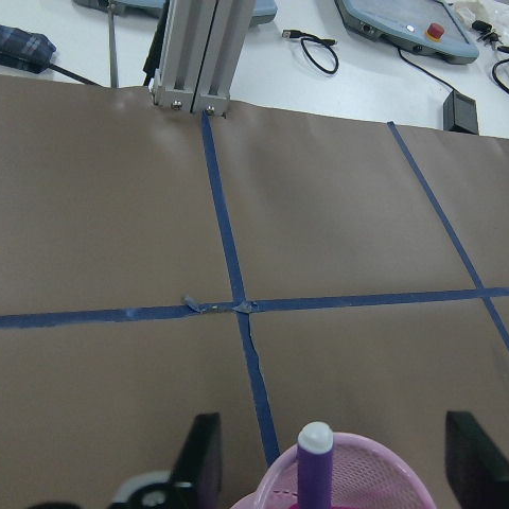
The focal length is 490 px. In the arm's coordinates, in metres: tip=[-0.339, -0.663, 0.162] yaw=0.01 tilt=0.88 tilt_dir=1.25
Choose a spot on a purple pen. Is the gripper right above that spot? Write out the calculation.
Purple pen: at (315, 439)
Spot straight below the gripper: (270, 485)
Offset right in the image ≈ 0.011 m
Offset up in the image ≈ 0.013 m
Image right, in the arm's axes = (cos(yaw), sin(yaw)) = (cos(0.01), sin(0.01)) = (1.000, 0.010)
Image up, in the arm's axes = (-sin(yaw), cos(yaw)) = (-0.010, 1.000)
Move = offset right × image right + offset up × image up = 0.011 × (1.000, 0.010) + 0.013 × (-0.010, 1.000) = (0.011, 0.013) m
New position = tip + move = (-0.339, -0.663) + (0.011, 0.013) = (-0.328, -0.650) m
Distance to move = √(0.011² + 0.013²) = 0.017 m
Lined up (within 0.02 m)? 0.017 < 0.02, so yes
